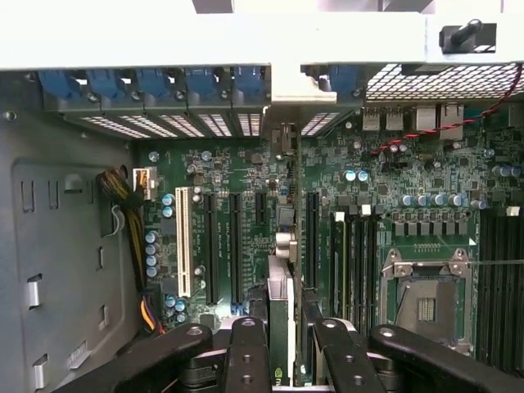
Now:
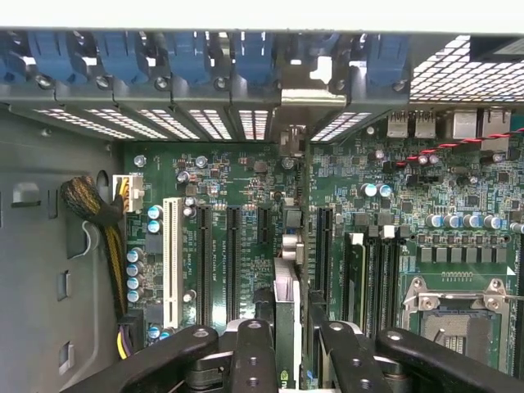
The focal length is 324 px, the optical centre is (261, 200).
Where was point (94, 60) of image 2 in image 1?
[129, 80]
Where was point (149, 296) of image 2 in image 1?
[165, 272]
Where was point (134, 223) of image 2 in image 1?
[150, 210]
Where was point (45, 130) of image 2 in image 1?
[84, 133]
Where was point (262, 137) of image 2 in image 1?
[257, 134]
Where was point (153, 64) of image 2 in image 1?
[173, 81]
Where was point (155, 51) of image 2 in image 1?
[174, 73]
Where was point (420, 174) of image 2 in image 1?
[392, 161]
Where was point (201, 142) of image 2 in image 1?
[205, 139]
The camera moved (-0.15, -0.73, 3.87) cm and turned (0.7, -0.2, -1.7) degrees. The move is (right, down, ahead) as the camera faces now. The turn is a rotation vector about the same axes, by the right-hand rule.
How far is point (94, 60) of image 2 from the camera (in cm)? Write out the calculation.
Match in image 1: (129, 80)
Lens distortion: small
Corrected for the turn = (129, 80) rotated by (-0.7, 0.2, 1.7) degrees = (134, 81)
Disparity in x = 134 - 94 = 40 px
Pixels from centre = 134 - 261 = -127 px
Depth = (focal length * move right - pixels from centre * move ahead) / disparity = (324 * (-0.15) - (-127) * 3.87) / 40 = (-48.6 - (-491.49)) / 40 = 442.89 / 40 = 11.1 cm
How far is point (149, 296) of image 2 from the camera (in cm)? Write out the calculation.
Match in image 1: (165, 272)
Lens distortion: small
Corrected for the turn = (165, 272) rotated by (-0.7, 0.2, 1.7) degrees = (164, 273)
Disparity in y = 273 - 296 = -23 px
Pixels from centre = 273 - 200 = 73 px
Depth = (focal length * move down - pixels from centre * move ahead) / disparity = (324 * (-0.73) - 73 * 3.87) / (-23) = (-236.52 - 282.51) / (-23) = -519.03 / (-23) = 22.6 cm
